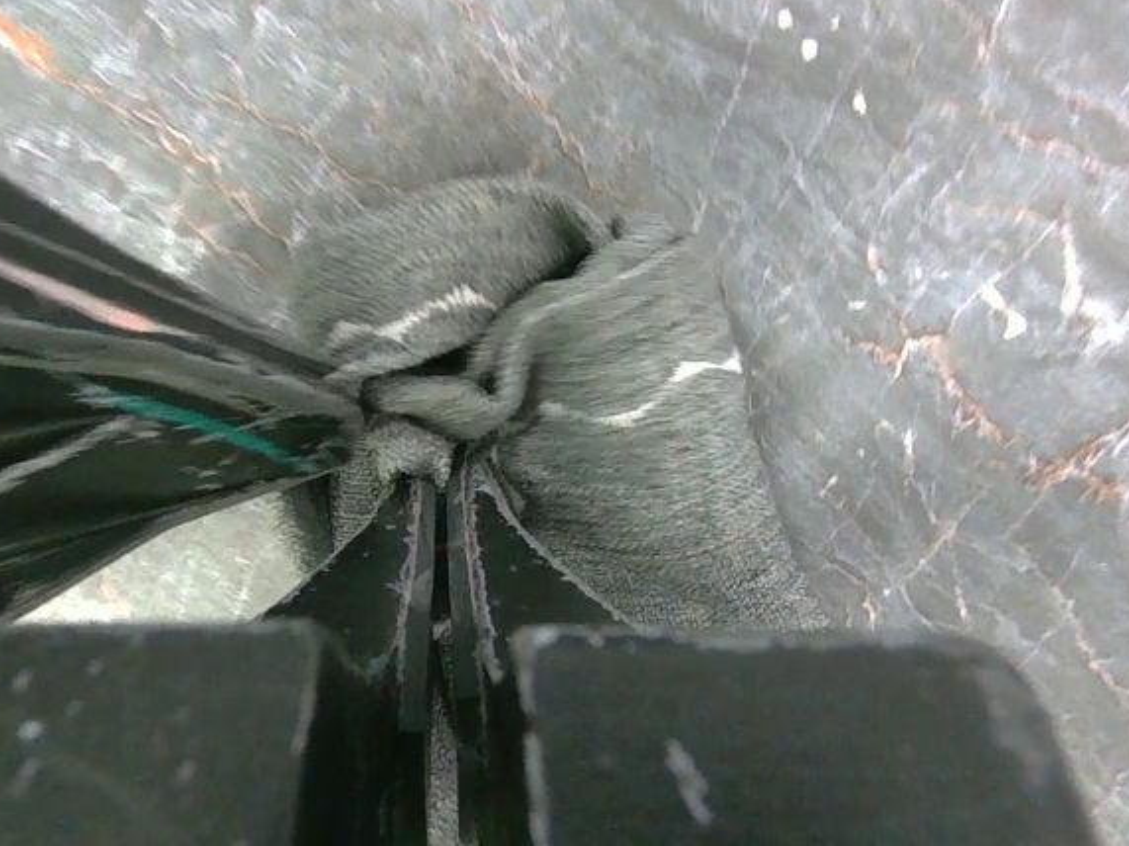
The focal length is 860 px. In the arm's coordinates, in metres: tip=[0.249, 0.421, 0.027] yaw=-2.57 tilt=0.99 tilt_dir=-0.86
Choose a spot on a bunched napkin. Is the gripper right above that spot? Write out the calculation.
Bunched napkin: at (649, 431)
Going straight down, the gripper lands at: (465, 468)
Offset right in the picture ≈ 0.035 m
Offset up in the picture ≈ 0.006 m
Picture right, in the arm's axes = (cos(yaw), sin(yaw)) = (cos(-2.57), sin(-2.57)) = (-0.841, -0.541)
Picture up, in the arm's axes = (-sin(yaw), cos(yaw)) = (0.541, -0.841)
Move = offset right × picture right + offset up × picture up = 0.035 × (-0.841, -0.541) + 0.006 × (0.541, -0.841) = (-0.026, -0.024) m
New position = tip + move = (0.249, 0.421) + (-0.026, -0.024) = (0.223, 0.397) m
Distance to move = √((-0.026)² + (-0.024)²) = 0.035 m
Lined up (within 0.02 m)? 0.035 ≥ 0.02, so no
